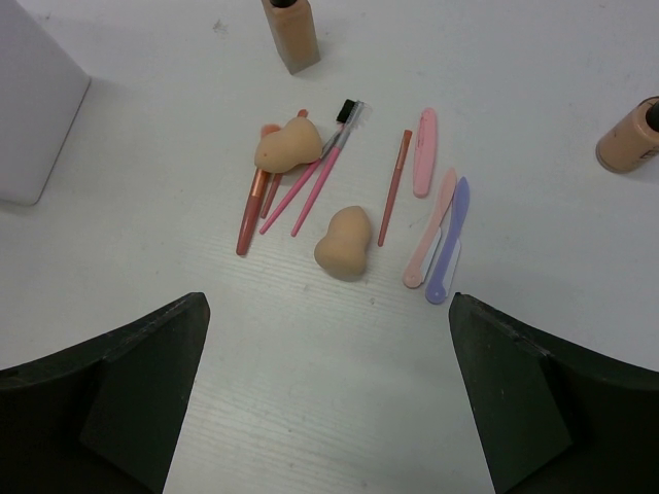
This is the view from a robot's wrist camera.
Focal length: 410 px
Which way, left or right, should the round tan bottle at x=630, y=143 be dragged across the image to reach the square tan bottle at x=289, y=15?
left
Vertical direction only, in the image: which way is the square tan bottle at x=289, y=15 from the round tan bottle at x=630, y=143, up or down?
up
